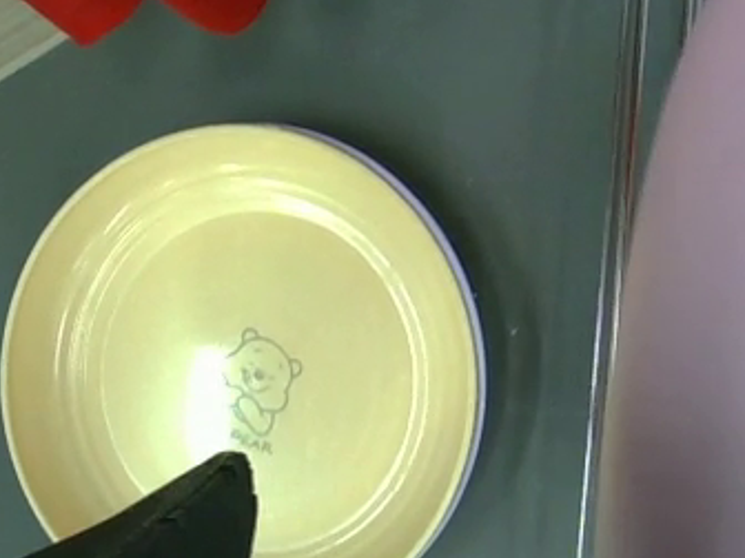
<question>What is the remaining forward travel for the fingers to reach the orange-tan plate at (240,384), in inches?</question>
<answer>5.6 in</answer>
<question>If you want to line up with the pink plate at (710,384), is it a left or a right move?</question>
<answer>right</answer>
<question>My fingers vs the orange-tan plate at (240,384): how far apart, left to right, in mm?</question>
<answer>91 mm left</answer>
